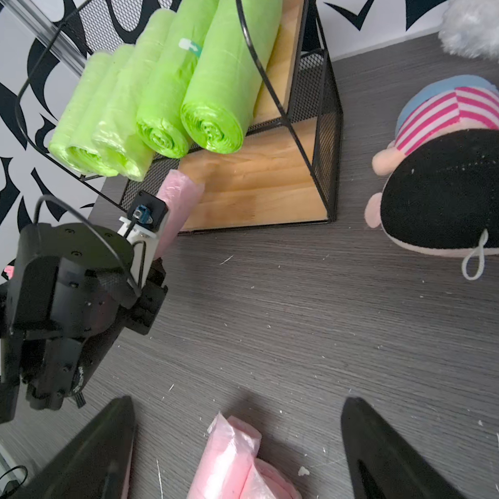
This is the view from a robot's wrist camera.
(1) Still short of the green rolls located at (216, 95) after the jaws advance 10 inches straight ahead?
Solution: no
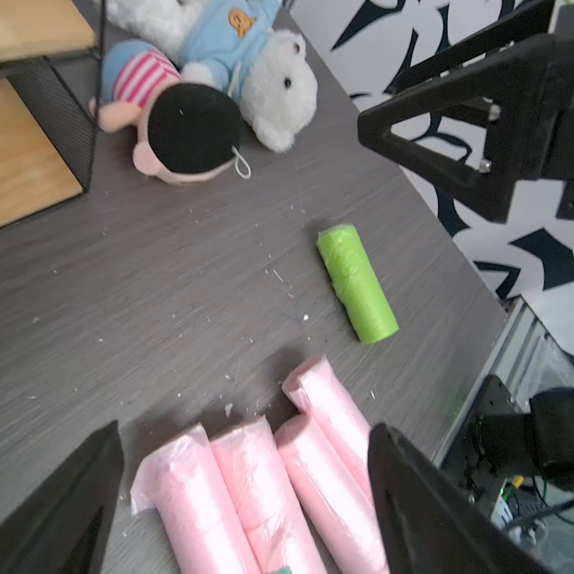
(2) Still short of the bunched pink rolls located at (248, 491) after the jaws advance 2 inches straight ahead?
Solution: yes
